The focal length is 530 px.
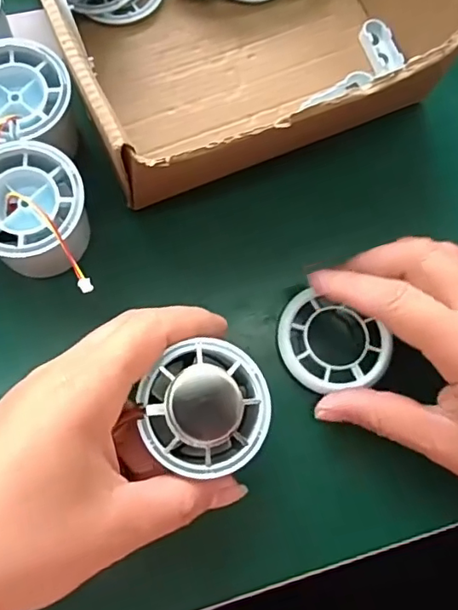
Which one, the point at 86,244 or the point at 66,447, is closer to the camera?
the point at 66,447

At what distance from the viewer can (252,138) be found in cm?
23.4

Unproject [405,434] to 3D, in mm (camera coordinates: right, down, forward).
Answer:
(78, 57, 253)

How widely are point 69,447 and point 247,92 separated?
0.221 meters

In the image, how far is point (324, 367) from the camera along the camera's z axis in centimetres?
28.2

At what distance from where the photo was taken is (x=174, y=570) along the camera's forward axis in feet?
0.836

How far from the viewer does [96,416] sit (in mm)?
200

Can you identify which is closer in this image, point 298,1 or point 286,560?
point 286,560

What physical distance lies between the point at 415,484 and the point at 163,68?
0.845 ft

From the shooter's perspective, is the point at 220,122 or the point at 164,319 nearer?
the point at 164,319

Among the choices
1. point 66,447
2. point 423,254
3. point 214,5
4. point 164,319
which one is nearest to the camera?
point 66,447

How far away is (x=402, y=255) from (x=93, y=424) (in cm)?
15.9

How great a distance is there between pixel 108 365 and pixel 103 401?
0.013 meters

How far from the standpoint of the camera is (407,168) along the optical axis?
322 mm

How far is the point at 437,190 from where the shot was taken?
0.334 metres

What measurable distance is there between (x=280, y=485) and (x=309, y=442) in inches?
1.00

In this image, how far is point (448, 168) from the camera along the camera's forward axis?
33.3 centimetres

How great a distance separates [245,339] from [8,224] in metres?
0.133

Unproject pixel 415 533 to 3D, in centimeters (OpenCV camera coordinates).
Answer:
(8.6, 10.5, 26.8)

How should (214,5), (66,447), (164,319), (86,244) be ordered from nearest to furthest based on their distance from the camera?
(66,447), (164,319), (86,244), (214,5)

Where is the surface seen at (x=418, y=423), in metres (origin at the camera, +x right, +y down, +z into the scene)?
(0.083, 0.051, 0.250)

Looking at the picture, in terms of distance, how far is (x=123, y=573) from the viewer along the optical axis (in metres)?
0.241

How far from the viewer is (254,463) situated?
10.96 inches
